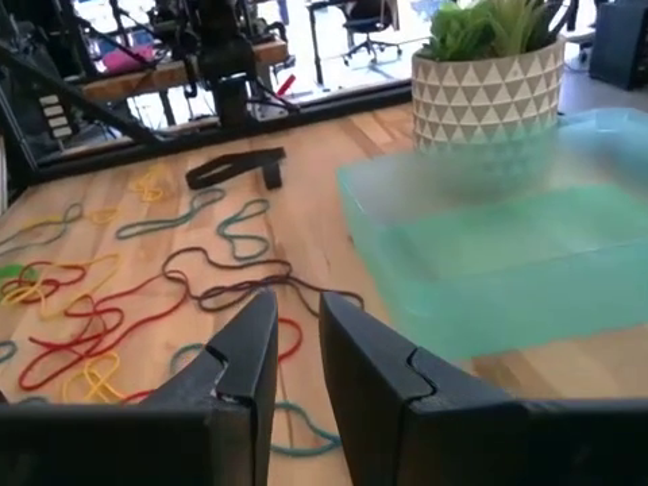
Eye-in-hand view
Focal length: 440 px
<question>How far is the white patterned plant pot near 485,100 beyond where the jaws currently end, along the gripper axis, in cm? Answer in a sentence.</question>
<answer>The forward distance from the fingertips along the tool axis to the white patterned plant pot near 485,100 is 29.9 cm.</answer>
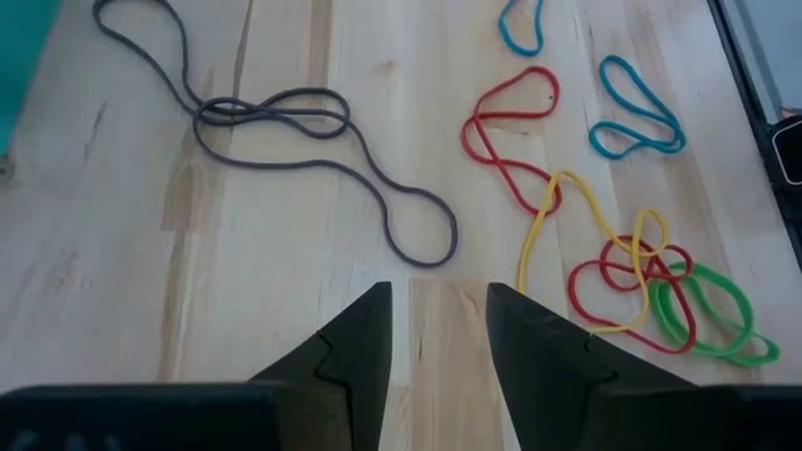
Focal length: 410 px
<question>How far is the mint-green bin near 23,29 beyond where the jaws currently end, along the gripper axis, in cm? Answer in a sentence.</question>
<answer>The forward distance from the fingertips along the tool axis to the mint-green bin near 23,29 is 9.0 cm.</answer>
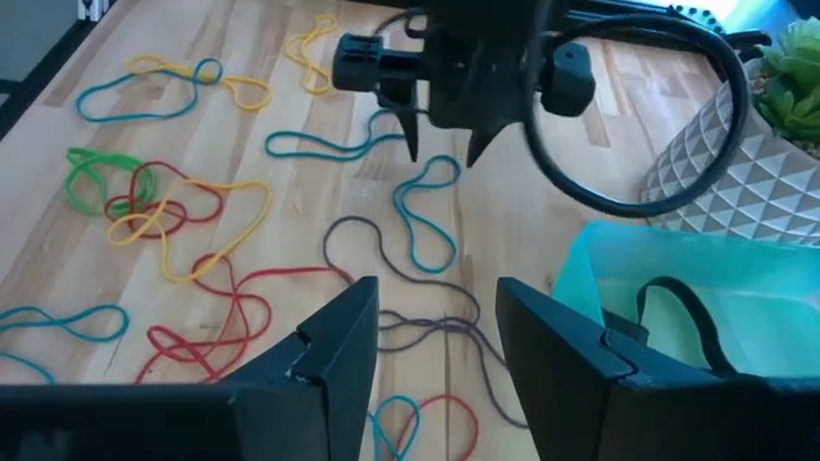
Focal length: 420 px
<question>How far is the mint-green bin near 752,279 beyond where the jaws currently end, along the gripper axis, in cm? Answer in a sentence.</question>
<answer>The forward distance from the fingertips along the tool axis to the mint-green bin near 752,279 is 20.3 cm.</answer>
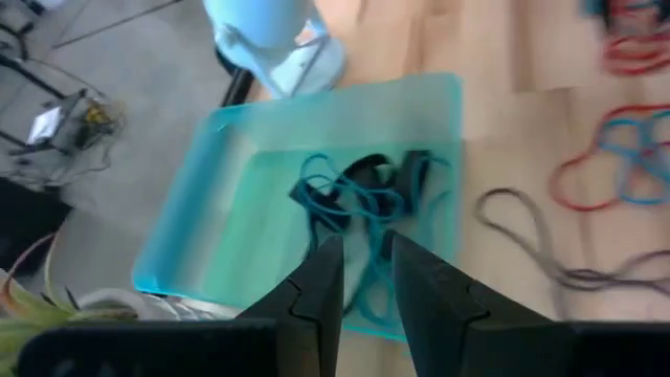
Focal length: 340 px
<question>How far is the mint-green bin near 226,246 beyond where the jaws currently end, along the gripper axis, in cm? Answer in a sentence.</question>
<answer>The forward distance from the fingertips along the tool axis to the mint-green bin near 226,246 is 20.8 cm.</answer>
